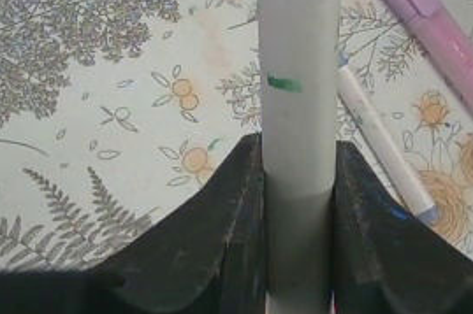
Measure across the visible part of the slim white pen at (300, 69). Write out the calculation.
True span ≈ 1.2 cm
Endpoints: (261, 69), (336, 69)
Span in the image = 336 − 261 = 75 px
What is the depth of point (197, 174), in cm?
33.4
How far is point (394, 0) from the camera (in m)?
0.381
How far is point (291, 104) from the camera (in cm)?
10.8
